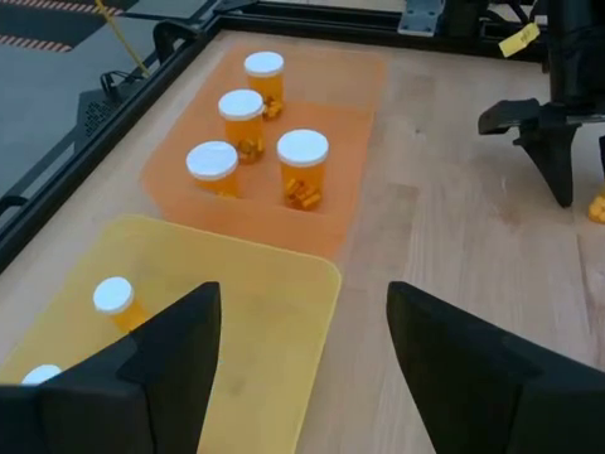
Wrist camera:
### How far does the point at <425, 410> lie from the point of view of this shot?
3.5 in

### What's the distance from my viewpoint to the point at <416, 362>?
3.6 in

### The point at <421, 37> — depth?
23.1 in

### Tell me the distance between the camera and the point at <455, 64>.
22.5 in

